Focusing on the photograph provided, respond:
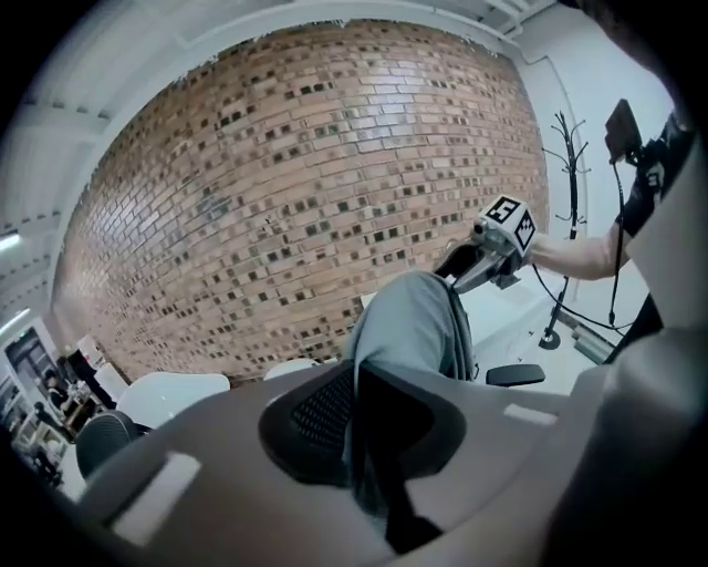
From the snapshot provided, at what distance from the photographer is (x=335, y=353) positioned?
1.05 metres

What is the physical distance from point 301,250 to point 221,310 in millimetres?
620

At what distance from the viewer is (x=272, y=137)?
22.35 inches

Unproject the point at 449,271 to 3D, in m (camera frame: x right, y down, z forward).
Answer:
(0.182, -0.016, 0.289)

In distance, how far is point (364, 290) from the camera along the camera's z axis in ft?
2.97

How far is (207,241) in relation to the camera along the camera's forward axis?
68.1 centimetres

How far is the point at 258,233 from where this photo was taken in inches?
28.17

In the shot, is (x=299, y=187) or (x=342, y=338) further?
(x=342, y=338)

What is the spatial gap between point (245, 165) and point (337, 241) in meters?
0.58

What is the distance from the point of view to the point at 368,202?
742 mm

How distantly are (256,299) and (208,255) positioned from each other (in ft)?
1.16

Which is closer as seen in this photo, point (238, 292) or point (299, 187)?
point (299, 187)

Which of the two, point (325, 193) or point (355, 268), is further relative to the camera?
point (355, 268)

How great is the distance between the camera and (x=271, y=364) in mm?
1026

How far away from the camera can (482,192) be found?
2.603 ft

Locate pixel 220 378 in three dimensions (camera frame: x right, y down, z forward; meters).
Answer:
(-1.016, 0.751, 0.963)

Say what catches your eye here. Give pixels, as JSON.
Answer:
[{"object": "black coat rack", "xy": [570, 166]}, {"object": "grey garment", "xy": [404, 332]}]

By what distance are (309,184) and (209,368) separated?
1494mm
